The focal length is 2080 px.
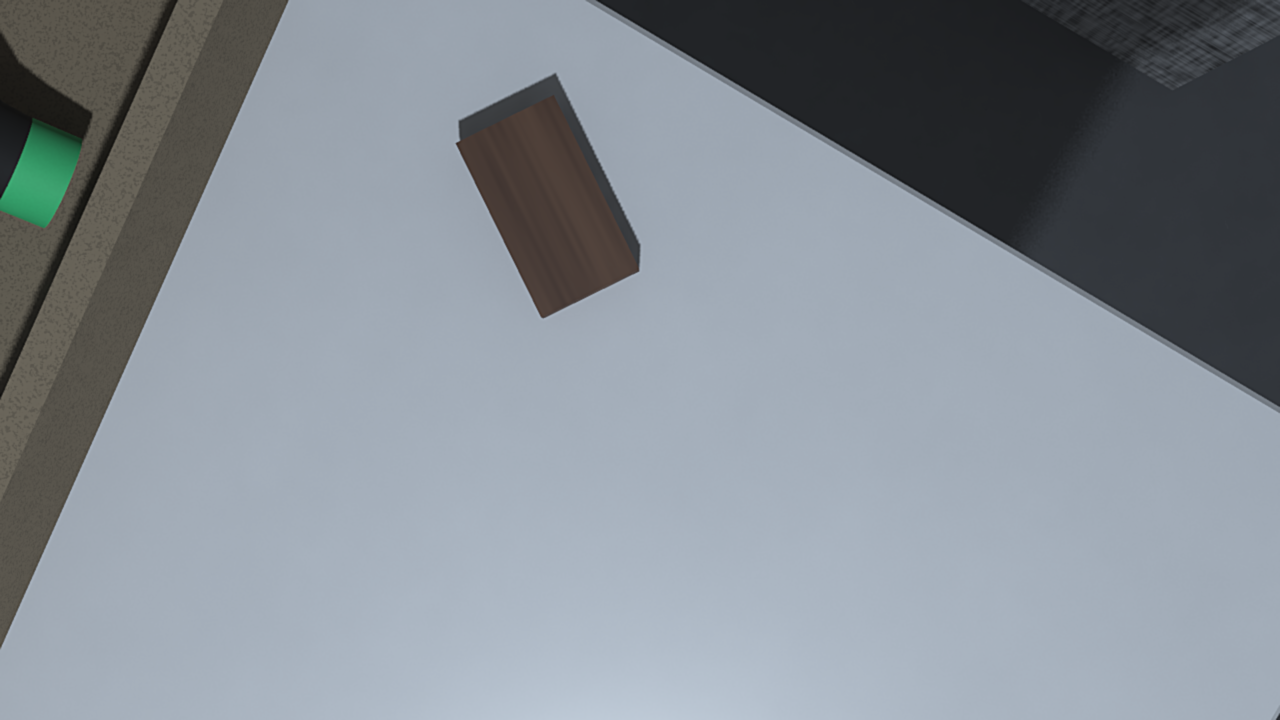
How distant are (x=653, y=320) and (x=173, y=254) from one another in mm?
154

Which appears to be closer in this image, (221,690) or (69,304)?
(69,304)

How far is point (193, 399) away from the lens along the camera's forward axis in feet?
2.171

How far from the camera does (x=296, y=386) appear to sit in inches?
26.05

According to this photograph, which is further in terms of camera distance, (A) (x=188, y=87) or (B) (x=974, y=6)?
(B) (x=974, y=6)

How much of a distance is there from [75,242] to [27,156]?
5.1cm

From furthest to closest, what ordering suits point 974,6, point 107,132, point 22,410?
point 974,6 > point 107,132 > point 22,410

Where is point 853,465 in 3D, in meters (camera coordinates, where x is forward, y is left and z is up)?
(0.662, -0.068, -0.034)

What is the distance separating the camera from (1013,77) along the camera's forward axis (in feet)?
5.209

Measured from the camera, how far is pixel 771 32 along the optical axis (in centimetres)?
158.8

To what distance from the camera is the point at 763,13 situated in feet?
5.210

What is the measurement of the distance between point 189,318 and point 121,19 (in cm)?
9.7

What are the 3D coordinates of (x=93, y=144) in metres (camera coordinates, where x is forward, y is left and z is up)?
(0.659, 0.173, 0.068)

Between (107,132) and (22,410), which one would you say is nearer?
(22,410)

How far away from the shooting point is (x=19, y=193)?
62.4 cm

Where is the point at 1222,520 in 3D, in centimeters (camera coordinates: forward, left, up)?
(66.2, -18.5, -5.1)

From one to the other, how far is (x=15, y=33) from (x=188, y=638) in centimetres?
20.0

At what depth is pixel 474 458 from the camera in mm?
662

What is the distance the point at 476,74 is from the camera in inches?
26.06

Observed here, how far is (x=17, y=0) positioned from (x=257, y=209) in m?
0.100

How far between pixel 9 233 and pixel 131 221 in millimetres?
85

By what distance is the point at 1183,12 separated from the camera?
4.560 ft

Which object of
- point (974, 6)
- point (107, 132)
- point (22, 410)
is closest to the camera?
point (22, 410)
